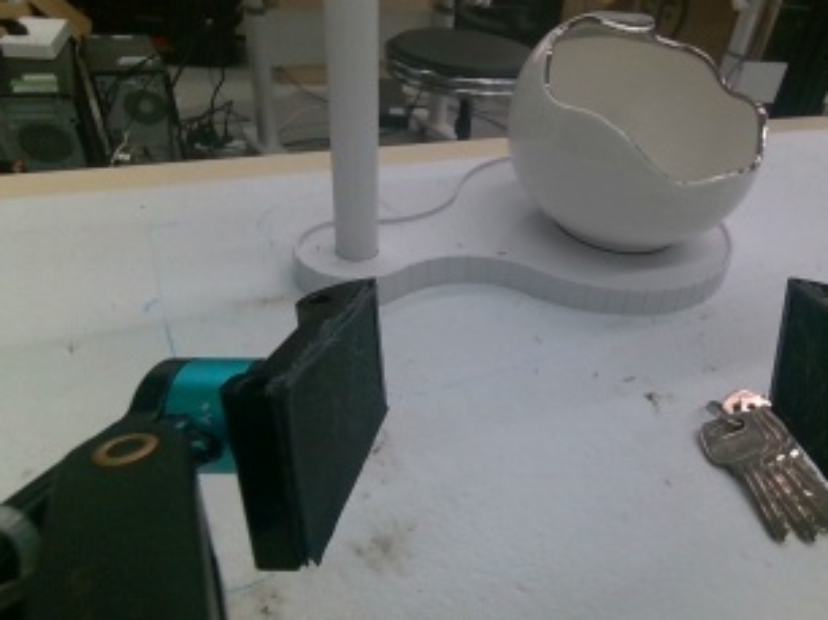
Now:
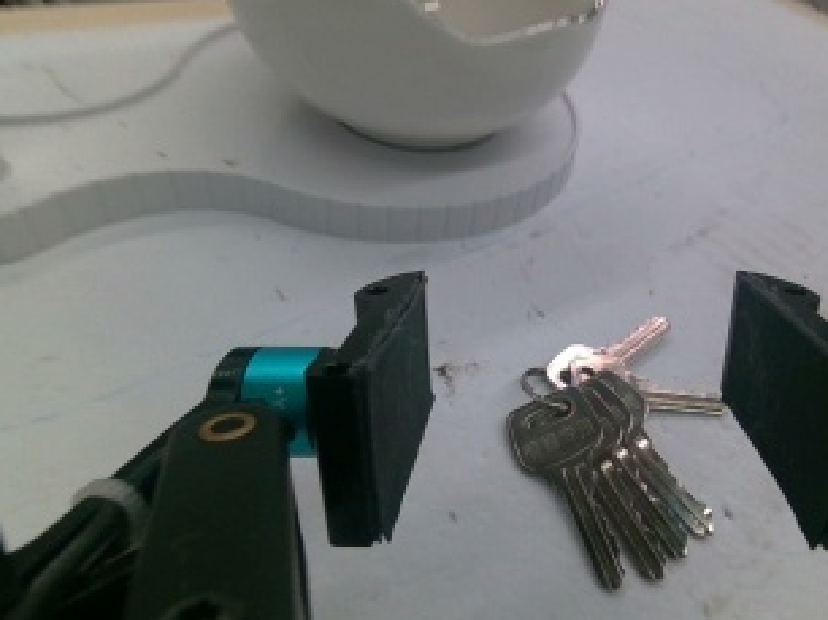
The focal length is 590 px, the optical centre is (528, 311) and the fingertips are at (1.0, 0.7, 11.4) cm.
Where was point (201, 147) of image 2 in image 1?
[482, 242]
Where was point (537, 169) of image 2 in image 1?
[705, 271]
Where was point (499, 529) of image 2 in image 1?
[698, 494]
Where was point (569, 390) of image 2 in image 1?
[742, 414]
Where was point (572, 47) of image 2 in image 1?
[739, 190]
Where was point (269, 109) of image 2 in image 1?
[522, 220]
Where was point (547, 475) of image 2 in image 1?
[729, 466]
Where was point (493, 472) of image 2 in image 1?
[690, 461]
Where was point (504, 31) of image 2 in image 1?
[699, 178]
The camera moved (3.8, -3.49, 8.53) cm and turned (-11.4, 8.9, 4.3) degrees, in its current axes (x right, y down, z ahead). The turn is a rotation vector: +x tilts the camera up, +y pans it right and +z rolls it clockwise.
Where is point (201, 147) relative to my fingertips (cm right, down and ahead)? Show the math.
In image 1: (482, 242)
Lens distortion: small
Without the rotation = (482, 242) rotated by (11.4, -8.9, -4.3) degrees = (373, 122)
Parallax in x = 373 - 201 = 172 px
Pixels from centre = 373 - 528 = -155 px
Depth = (focal length * move right - pixels from centre * move ahead) / parallax = (590 * 3.8 - (-155) * 8.53) / 172 = (2242 - (-1322.15)) / 172 = 3564.15 / 172 = 20.7 cm
Right of the camera = (x - centre x) * depth / focal length = (201 - 528) * 20.7 / 590 = -11.5 cm
Down from the camera = (y - centre y) * depth / focal length = (147 - 311) * 20.7 / 590 = -5.8 cm
From the fingertips = (right, down, depth) - fingertips = (-11.5, -5.8, 20.7) - (1.0, 0.7, 11.4) = (-12.5, -6.5, 9.3) cm
Is that point where the fingertips would close? no
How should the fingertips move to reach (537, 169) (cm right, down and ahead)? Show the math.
In image 1: (705, 271)
Lens distortion: small
Without the rotation = (705, 271) rotated by (11.4, -8.9, -4.3) degrees = (605, 143)
Parallax in x = 605 - 537 = 68 px
Pixels from centre = 605 - 528 = 77 px
Depth = (focal length * move right - pixels from centre * move ahead) / parallax = (590 * 3.8 - 77 * 8.53) / 68 = (2242 - 656.81) / 68 = 1585.19 / 68 = 23.3 cm
Right of the camera = (x - centre x) * depth / focal length = (537 - 528) * 23.3 / 590 = 0.4 cm
Down from the camera = (y - centre y) * depth / focal length = (169 - 311) * 23.3 / 590 = -5.6 cm
From the fingertips = (right, down, depth) - fingertips = (0.4, -5.6, 23.3) - (1.0, 0.7, 11.4) = (-0.6, -6.3, 11.9) cm
Is that point where the fingertips would close? no
